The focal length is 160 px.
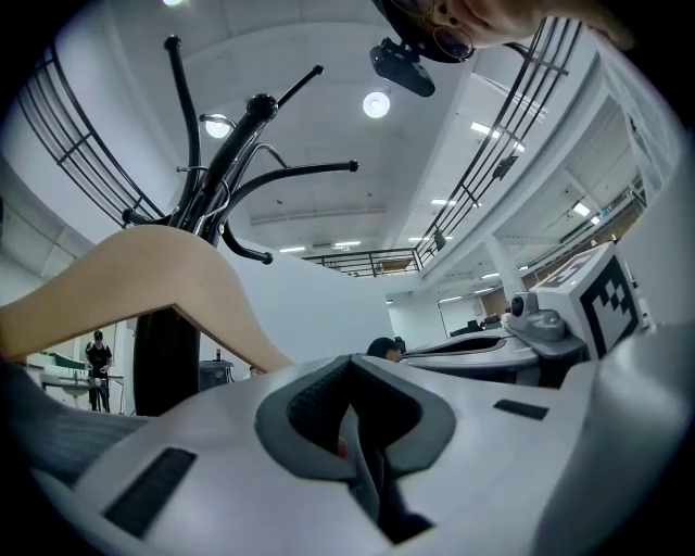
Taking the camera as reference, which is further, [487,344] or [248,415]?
[487,344]

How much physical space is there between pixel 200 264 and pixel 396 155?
4.908m

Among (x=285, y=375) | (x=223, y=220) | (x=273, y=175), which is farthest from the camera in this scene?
(x=273, y=175)

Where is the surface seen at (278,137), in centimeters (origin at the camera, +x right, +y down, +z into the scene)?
(-163.4, -333.7, 299.2)

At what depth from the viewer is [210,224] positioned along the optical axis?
132 millimetres

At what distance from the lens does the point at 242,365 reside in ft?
6.297

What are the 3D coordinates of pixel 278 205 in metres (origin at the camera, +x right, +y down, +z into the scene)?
(-2.205, -2.305, 4.751)

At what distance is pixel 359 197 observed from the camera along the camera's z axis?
4725 millimetres

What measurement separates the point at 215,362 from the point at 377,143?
210.54 inches

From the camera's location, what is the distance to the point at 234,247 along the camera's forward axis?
184mm

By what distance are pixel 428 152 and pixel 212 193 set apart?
499.9 cm

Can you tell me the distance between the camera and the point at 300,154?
3.498 meters

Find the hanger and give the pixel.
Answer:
(164, 288)

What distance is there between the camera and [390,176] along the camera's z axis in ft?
13.432

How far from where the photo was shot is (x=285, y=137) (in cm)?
302.7

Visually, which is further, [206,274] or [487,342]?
[487,342]

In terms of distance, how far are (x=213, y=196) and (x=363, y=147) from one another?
460.4 cm

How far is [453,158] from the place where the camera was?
3087mm
